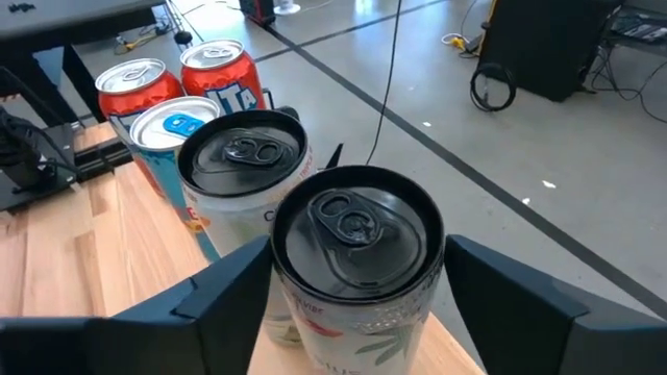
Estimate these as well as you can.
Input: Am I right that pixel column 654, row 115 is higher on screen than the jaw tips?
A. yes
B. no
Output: A
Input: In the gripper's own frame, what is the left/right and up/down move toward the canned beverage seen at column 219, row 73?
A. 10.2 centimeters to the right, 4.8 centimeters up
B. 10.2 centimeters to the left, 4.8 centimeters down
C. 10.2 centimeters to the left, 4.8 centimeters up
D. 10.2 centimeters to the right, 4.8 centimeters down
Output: C
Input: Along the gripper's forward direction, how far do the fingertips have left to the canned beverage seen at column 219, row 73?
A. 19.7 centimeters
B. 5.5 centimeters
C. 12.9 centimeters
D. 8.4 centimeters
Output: A
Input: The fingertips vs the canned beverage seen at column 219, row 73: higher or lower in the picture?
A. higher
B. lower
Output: B
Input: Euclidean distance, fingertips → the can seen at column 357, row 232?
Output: 0.6 centimeters
